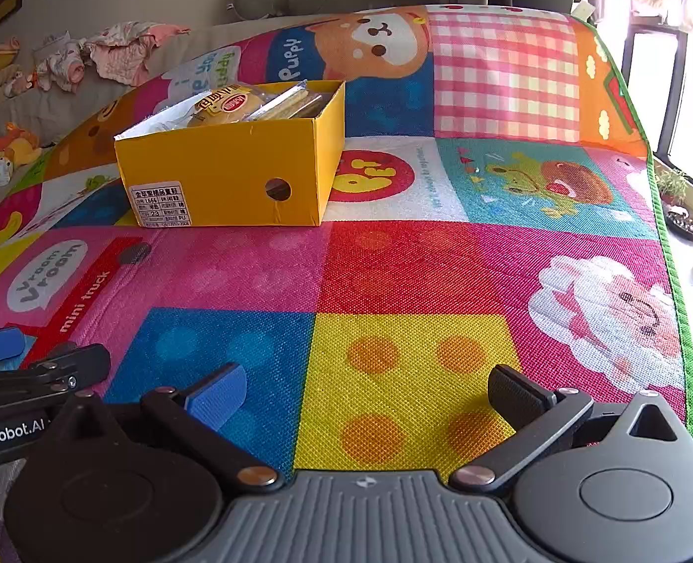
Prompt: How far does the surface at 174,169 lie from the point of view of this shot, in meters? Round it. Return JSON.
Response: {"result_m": 0.24}

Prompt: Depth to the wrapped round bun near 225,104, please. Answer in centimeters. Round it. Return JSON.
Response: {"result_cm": 27}

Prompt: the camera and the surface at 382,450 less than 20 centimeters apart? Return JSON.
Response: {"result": true}

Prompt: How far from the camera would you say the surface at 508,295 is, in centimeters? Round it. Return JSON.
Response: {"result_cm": 20}

